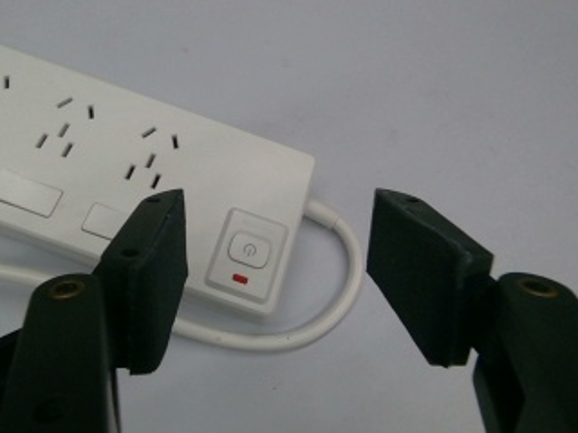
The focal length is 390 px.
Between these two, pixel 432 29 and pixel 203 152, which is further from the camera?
pixel 432 29

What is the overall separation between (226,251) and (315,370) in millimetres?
71

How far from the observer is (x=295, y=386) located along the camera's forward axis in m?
0.181

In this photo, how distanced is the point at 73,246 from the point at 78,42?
5.43 inches

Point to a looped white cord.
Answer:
[333,314]

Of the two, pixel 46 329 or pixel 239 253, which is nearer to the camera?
pixel 46 329

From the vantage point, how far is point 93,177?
0.171 metres

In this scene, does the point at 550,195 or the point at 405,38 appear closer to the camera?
the point at 550,195

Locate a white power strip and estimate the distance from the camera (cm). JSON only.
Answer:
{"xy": [87, 154], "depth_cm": 17.4}

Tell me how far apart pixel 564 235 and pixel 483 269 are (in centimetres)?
21.5

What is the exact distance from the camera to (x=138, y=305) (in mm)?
72

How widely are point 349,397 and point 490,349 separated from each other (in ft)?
0.410

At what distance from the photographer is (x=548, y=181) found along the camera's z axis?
10.44 inches

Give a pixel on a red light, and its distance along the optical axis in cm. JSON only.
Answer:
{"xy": [241, 278], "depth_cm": 16.8}

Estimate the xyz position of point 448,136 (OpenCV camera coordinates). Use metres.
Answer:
(0.101, -0.051, 0.259)

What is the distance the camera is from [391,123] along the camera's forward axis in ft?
0.825

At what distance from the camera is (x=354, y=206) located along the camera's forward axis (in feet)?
0.733

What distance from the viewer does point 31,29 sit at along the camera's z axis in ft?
0.719

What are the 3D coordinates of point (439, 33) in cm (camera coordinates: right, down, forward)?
(10.8, -13.2, 29.3)

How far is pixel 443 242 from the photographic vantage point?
84mm
